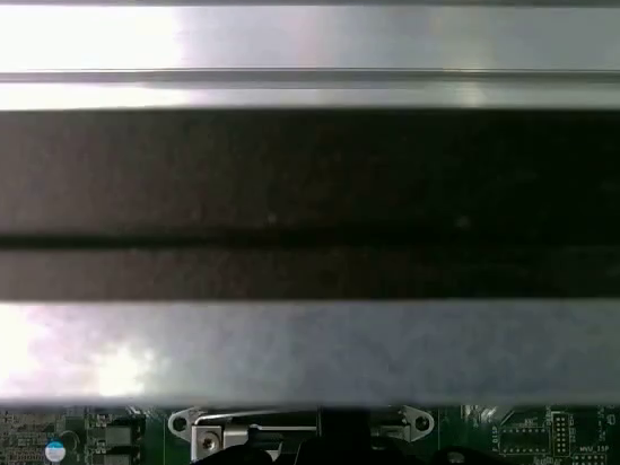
far object the spot at pixel [36, 456] vs the spot at pixel [145, 15]	spot at pixel [145, 15]
far object the spot at pixel [115, 452] vs the spot at pixel [247, 11]	spot at pixel [247, 11]
far object the spot at pixel [385, 61] vs the spot at pixel [413, 444]	spot at pixel [385, 61]
depth to the spot at pixel [506, 72] (mm)	205
point-to-point distance the spot at pixel [385, 61]–the spot at pixel [36, 456] (mm)	221
measured distance the spot at pixel [506, 72] to the spot at pixel [247, 11] (mm)	122
